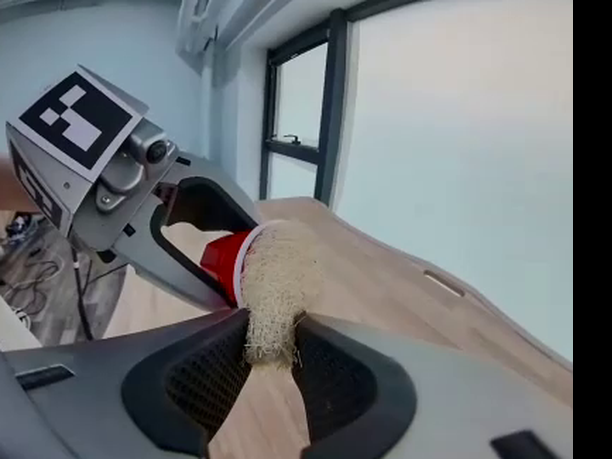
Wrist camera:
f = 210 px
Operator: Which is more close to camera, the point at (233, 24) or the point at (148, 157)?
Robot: The point at (148, 157).
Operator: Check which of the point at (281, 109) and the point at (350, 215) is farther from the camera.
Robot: The point at (281, 109).
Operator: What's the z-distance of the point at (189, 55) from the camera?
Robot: About 6ft.
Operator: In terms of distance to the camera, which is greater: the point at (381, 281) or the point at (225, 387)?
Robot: The point at (381, 281).
